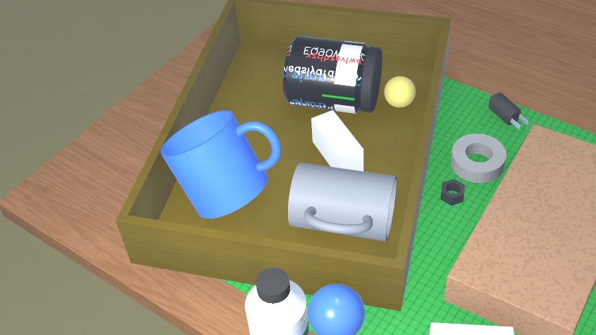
Q1. What's the range from the camera to the charger located at (506, 110)? [mm]
A1. 961 mm

Q2. What's the camera depth reading for the bottle located at (276, 306)? [mm]
A2. 698 mm

Q3. How much farther from the viewer is the spot at (197, 24) than the mug located at (219, 163)? [mm]
A3. 1800 mm

Q4. Please give distance of the charger located at (506, 110) from the bottle located at (276, 306). [mm]
A4. 428 mm

Q5. Determine whether the spot at (213, 4) is positioned farther from the camera than the spot at (587, 197). True or false?
A5. true

Q6. As seen in the photo, which lies farther from the camera: the spot at (78, 291) or the spot at (350, 156)?
A6. the spot at (78, 291)

